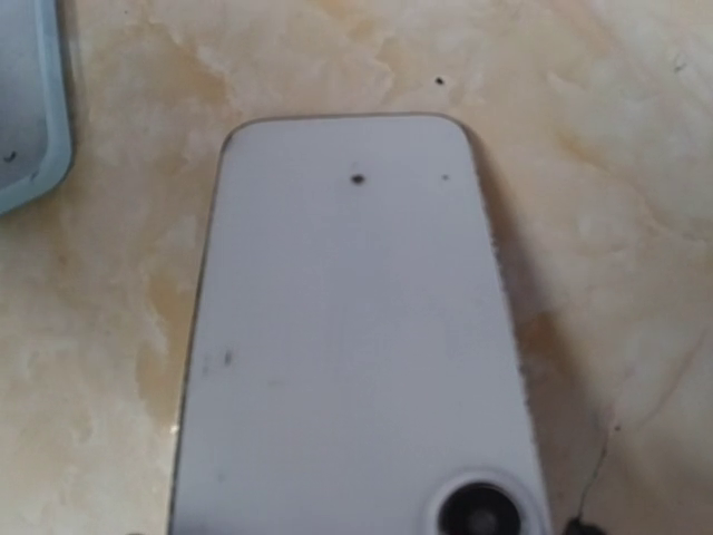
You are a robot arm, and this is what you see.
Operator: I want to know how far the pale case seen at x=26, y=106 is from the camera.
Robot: 7.7 inches
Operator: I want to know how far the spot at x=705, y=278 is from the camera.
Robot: 5.9 inches
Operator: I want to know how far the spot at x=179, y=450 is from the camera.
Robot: 4.1 inches
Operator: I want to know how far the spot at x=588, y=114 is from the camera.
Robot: 6.5 inches
